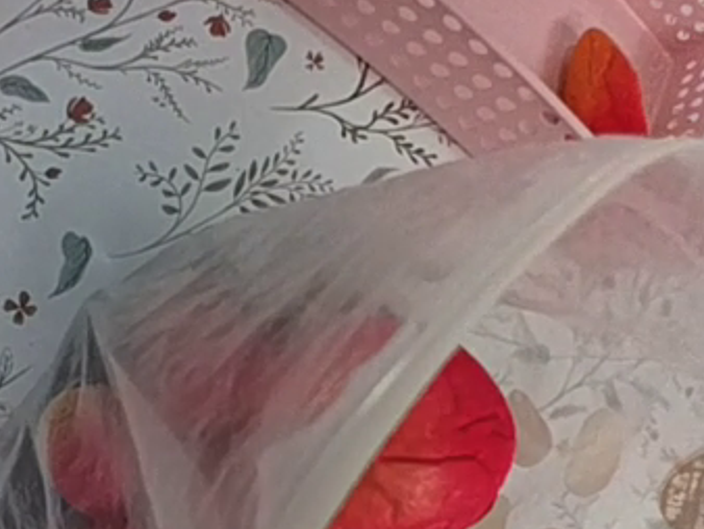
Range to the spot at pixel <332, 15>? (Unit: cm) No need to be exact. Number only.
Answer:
32
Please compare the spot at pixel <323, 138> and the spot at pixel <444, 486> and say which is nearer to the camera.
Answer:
spot at pixel <444, 486>
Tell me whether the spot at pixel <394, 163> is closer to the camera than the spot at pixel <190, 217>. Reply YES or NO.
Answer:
NO
